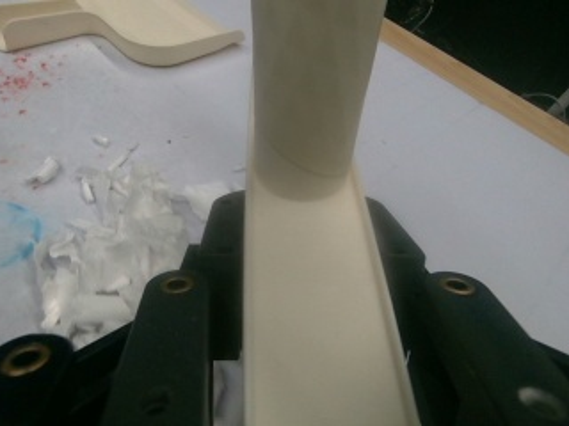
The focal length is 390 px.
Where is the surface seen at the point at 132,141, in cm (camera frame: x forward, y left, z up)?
(24.7, 9.9, 4.7)

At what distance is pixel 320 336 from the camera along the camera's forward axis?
0.069 meters

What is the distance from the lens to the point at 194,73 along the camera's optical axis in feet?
1.007

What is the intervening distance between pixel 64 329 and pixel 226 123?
171 millimetres

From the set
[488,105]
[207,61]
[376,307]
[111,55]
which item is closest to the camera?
[376,307]

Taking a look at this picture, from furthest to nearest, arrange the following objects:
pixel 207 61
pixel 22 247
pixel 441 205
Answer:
pixel 207 61 → pixel 441 205 → pixel 22 247

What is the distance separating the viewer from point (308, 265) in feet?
0.262

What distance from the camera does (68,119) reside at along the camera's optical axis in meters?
0.246

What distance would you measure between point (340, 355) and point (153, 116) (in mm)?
242

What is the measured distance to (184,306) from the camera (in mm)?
66

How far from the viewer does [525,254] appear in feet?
0.855

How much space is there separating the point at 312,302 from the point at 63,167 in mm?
206

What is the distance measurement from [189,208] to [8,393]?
0.171 metres

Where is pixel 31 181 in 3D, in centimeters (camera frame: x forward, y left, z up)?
(21.0, 14.4, 1.8)

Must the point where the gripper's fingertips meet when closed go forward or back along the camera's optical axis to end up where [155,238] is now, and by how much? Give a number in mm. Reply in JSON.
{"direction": "forward", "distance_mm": 89}

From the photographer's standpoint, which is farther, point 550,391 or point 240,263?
point 240,263

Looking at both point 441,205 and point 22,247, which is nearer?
point 22,247

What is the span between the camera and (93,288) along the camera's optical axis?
0.591ft

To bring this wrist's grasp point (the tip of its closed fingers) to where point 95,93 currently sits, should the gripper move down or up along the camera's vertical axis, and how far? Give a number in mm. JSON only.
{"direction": "up", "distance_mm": 92}

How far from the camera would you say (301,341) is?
2.67 inches

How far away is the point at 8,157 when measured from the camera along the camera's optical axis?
21.7cm

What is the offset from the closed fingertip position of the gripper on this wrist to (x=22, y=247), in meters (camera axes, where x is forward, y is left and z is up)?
(0.073, 0.134, -0.011)

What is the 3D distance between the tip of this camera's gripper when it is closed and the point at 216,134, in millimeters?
175

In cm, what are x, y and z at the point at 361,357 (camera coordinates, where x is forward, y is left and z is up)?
(6.6, -1.3, -2.5)

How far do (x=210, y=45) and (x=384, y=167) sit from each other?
174 mm

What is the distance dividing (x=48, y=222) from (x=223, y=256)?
16.1 cm
